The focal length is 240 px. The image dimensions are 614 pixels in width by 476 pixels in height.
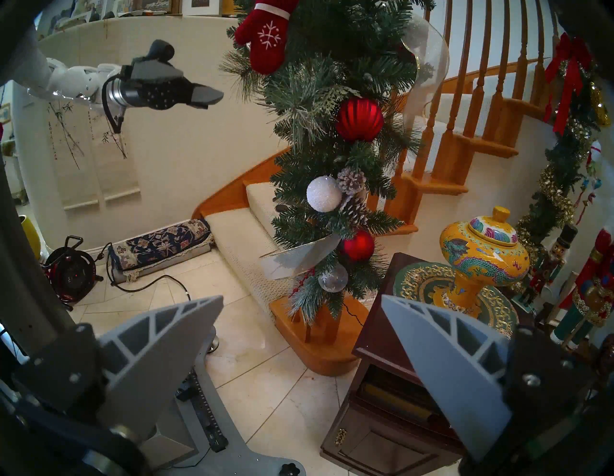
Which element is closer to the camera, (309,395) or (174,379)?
(174,379)

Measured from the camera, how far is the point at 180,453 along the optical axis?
22.55 inches

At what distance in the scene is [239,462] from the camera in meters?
0.597

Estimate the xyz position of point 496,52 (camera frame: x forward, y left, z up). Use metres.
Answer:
(0.658, -0.732, 0.693)

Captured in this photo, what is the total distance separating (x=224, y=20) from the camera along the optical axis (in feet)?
4.096

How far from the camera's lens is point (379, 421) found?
41.4cm

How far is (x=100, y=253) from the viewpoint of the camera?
134.6 cm

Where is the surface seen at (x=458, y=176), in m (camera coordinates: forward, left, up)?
(0.886, -0.634, 0.241)

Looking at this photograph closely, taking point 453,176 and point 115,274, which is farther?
point 115,274

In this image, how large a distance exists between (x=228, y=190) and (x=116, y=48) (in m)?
1.182

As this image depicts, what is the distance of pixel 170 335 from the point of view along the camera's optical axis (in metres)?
0.070

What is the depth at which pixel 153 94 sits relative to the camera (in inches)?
12.55

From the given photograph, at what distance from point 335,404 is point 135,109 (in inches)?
72.79

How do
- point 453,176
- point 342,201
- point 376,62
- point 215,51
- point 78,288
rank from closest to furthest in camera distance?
point 376,62, point 342,201, point 453,176, point 78,288, point 215,51

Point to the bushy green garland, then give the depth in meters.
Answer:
(332, 82), 0.323 meters

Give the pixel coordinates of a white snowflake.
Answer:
[266,37]

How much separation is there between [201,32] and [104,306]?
1.736m

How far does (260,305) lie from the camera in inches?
46.31

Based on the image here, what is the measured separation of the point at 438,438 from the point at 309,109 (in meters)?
0.631
